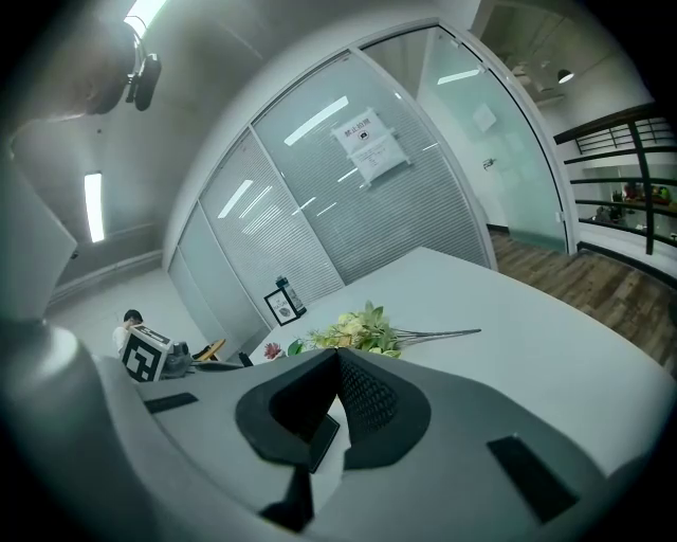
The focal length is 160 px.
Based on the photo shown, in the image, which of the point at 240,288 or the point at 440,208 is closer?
the point at 440,208

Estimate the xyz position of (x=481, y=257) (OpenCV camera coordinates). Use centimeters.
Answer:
(103.6, -9.3, 92.6)

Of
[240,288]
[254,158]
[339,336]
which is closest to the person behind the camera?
[339,336]

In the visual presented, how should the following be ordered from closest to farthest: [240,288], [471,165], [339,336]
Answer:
1. [339,336]
2. [471,165]
3. [240,288]

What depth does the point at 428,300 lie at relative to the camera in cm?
38.3

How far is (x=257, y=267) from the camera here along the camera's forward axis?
152.3 cm

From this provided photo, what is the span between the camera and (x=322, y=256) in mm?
1270

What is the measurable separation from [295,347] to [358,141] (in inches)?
49.07

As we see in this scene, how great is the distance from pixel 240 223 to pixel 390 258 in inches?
57.25

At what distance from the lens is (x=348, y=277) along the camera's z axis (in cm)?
126.8

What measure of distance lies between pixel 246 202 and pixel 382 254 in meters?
1.325

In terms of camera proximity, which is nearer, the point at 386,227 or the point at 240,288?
the point at 386,227

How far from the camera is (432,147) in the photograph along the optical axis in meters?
0.812

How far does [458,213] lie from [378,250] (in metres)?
0.623

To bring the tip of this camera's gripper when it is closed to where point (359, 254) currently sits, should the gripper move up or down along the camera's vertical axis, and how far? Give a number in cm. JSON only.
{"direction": "up", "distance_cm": 17.3}

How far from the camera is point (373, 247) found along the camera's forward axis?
1.137 metres

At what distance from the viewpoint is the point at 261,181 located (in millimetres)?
1230

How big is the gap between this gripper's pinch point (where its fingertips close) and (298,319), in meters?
0.823

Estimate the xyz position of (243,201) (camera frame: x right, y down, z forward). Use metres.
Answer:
(-0.919, -0.669, 1.349)

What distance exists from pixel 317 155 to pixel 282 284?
3.172 ft

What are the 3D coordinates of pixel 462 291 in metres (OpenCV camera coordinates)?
(0.297, 0.050, 0.325)

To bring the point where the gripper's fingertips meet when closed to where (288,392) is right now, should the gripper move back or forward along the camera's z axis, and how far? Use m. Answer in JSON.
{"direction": "back", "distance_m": 0.048}

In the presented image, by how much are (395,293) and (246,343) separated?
2.389 m

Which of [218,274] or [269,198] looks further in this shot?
[218,274]

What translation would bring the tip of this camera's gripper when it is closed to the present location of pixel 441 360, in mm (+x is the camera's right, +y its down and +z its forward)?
(176, 95, 109)

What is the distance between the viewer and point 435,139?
30.79 inches

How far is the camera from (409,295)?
1.503 ft
